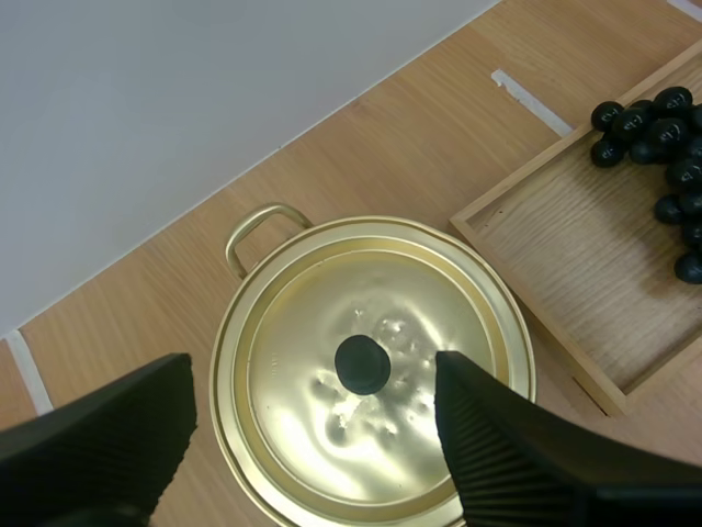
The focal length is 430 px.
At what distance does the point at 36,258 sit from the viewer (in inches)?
11.76

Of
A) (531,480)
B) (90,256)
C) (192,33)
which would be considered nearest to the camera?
(531,480)

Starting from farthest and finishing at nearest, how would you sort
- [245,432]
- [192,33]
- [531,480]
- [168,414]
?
[192,33]
[245,432]
[168,414]
[531,480]

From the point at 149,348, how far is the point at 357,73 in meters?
0.27

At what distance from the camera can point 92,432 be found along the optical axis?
0.07 m

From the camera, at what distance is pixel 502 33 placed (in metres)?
0.38

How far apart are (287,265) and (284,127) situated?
15.4 centimetres

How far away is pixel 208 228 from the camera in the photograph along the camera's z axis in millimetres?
349

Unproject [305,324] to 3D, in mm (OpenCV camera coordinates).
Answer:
(-30, 34, 237)

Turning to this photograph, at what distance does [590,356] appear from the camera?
10.74 inches

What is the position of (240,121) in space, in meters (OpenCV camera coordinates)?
(-0.088, -0.105, 0.317)

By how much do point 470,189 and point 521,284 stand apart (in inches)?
3.59

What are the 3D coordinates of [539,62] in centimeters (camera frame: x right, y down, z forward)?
(15.5, -17.3, 36.4)

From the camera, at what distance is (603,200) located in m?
0.31

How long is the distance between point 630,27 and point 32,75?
17.28 inches

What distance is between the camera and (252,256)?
0.34m

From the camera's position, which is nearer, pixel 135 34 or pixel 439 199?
pixel 135 34

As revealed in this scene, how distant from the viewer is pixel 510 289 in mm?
280

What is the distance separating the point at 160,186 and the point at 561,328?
0.30m

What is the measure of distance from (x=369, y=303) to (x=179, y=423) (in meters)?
0.14

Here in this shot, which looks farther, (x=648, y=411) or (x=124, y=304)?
(x=124, y=304)

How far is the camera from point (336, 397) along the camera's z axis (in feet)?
0.71
